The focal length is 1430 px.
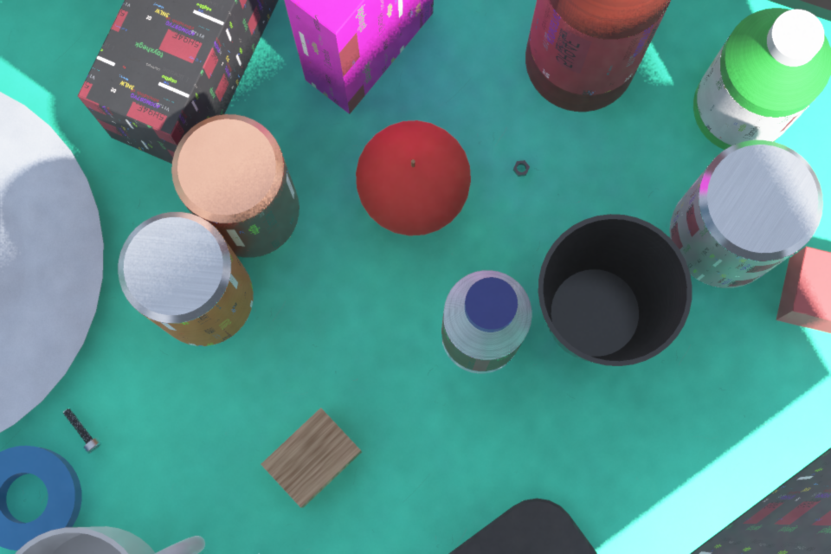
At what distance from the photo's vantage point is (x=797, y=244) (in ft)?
2.772

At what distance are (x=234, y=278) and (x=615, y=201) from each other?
0.272m

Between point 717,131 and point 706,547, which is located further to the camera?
point 717,131

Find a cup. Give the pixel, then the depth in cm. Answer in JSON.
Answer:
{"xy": [615, 290], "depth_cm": 94.7}

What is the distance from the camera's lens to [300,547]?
924mm

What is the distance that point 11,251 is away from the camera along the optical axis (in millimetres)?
952

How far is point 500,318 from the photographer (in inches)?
31.79

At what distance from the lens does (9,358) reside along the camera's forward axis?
93.5 cm

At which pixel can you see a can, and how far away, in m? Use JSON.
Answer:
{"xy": [237, 183], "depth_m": 0.838}

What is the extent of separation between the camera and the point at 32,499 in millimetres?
929

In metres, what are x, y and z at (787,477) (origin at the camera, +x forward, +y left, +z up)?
(0.930, -0.242, -0.130)

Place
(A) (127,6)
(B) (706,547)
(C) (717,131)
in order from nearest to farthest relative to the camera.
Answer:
(B) (706,547)
(A) (127,6)
(C) (717,131)

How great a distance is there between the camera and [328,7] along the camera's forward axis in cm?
81.2

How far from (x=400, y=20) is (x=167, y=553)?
0.363 m

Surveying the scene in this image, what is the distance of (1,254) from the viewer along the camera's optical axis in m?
0.952

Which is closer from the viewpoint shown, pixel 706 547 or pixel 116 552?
pixel 706 547

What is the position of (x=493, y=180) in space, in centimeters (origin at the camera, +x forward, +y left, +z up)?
(96.3, -5.3, 6.5)

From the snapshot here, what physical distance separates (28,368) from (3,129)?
16.2 cm

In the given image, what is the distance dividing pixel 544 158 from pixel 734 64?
155mm
